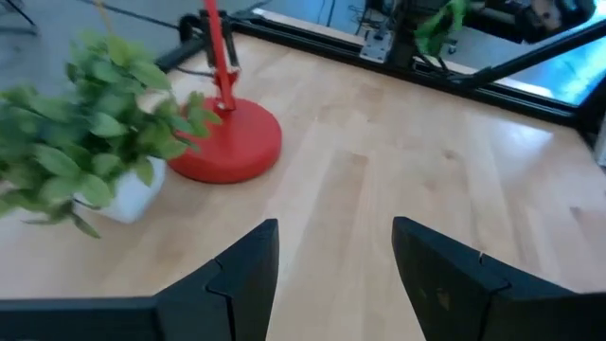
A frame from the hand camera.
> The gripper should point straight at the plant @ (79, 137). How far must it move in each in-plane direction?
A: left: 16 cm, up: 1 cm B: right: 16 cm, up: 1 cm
A
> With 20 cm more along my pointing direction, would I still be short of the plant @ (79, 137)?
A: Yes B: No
B
